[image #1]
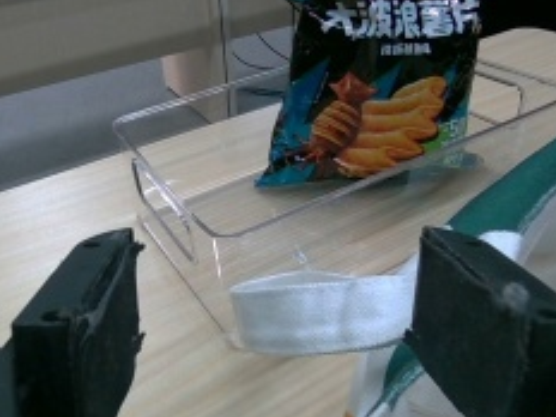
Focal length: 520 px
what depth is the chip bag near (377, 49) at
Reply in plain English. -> In this image, the depth of the chip bag near (377, 49) is roughly 31.4 cm.
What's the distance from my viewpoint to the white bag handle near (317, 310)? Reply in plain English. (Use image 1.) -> The white bag handle near (317, 310) appears at a camera distance of 17.1 cm.
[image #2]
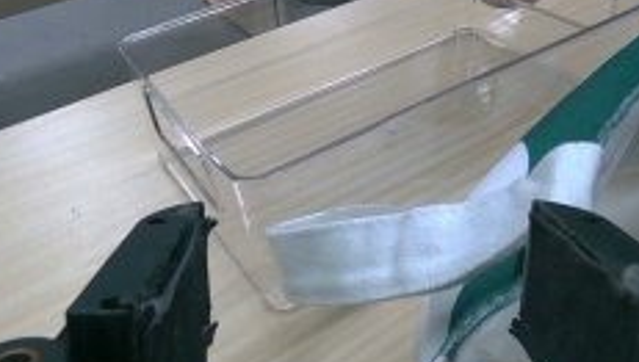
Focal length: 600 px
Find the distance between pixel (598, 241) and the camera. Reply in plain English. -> In this image, the depth of pixel (598, 241) is roughly 8.5 cm.
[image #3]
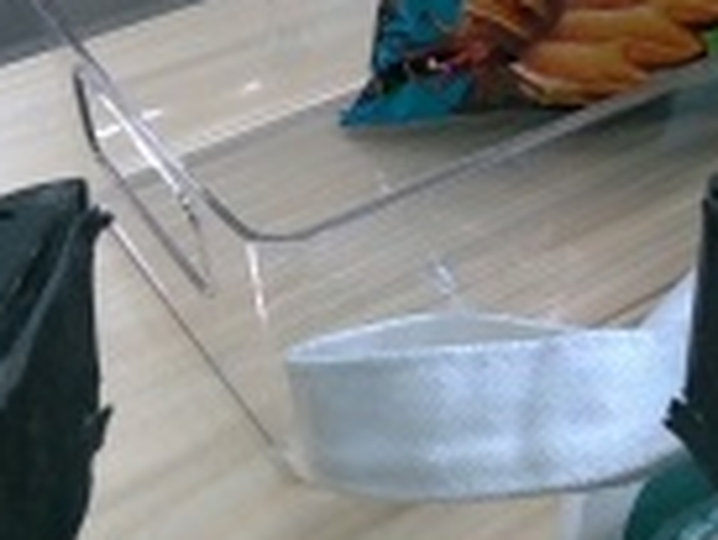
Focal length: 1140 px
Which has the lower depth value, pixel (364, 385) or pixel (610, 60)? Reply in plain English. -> Between pixel (364, 385) and pixel (610, 60), the one that comes first in depth is pixel (364, 385).
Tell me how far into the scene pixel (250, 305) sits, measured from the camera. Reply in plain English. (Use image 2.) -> From where the picture was taken, pixel (250, 305) is about 27.0 cm away.
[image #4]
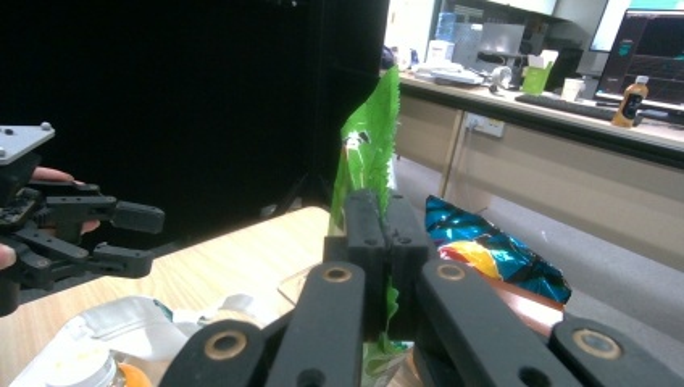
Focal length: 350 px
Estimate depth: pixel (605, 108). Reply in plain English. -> From where the picture was taken, pixel (605, 108) is about 143.2 cm away.
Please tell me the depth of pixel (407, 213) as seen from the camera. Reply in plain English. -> The picture puts pixel (407, 213) at a depth of 9.5 cm.
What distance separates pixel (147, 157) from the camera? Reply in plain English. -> The camera sees pixel (147, 157) at a depth of 119.0 cm.
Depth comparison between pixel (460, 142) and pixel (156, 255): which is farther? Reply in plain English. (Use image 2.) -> Between pixel (460, 142) and pixel (156, 255), the more distant from the lens is pixel (460, 142).
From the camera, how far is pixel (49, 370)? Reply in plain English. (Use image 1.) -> The distance from the camera to pixel (49, 370) is 6.6 cm.
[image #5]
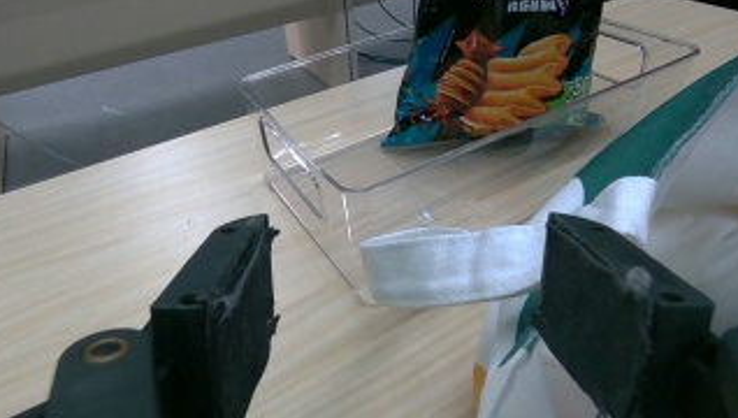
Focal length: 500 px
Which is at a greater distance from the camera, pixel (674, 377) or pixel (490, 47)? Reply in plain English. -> For pixel (674, 377) versus pixel (490, 47), the deeper object is pixel (490, 47).
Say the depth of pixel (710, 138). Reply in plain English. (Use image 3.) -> Pixel (710, 138) lies at roughly 37.9 cm from the camera.
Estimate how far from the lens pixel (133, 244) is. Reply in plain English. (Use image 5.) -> In camera coordinates, pixel (133, 244) has a depth of 32.2 cm.
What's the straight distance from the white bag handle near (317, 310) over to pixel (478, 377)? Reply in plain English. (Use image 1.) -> The 3D distance between the white bag handle near (317, 310) and pixel (478, 377) comes to 9.2 cm.
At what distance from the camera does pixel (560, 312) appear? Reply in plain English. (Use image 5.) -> Looking through the camera, pixel (560, 312) is about 9.5 cm away.
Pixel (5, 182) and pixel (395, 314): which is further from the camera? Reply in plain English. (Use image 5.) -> Given pixel (5, 182) and pixel (395, 314), the farther one from the lens is pixel (5, 182).
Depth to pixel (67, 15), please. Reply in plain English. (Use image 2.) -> Pixel (67, 15) has a depth from the camera of 220.3 cm.
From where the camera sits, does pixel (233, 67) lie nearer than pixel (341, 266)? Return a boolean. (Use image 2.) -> false
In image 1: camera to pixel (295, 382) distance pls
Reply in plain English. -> Relative to the camera, pixel (295, 382) sits at a depth of 25.7 cm.
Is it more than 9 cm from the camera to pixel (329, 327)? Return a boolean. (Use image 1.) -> true
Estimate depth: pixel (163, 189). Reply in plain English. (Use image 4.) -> The range from the camera to pixel (163, 189) is 126.0 cm.
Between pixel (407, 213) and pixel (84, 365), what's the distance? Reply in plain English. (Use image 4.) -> The Euclidean distance from pixel (407, 213) to pixel (84, 365) measures 20.3 cm.
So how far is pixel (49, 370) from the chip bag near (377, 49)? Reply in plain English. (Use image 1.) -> Taking depth into account, pixel (49, 370) and the chip bag near (377, 49) are 28.7 cm apart.
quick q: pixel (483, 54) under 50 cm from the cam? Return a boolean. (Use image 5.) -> true
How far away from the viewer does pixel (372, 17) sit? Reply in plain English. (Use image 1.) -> The depth at pixel (372, 17) is 30.7 cm.
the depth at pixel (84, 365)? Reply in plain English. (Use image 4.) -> The distance between the lens and pixel (84, 365) is 18.9 cm.
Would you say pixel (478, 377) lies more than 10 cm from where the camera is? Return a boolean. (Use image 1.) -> false
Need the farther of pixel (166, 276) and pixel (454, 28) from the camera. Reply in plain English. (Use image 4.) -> Comparing pixel (166, 276) with pixel (454, 28), the object at greater depth is pixel (454, 28).
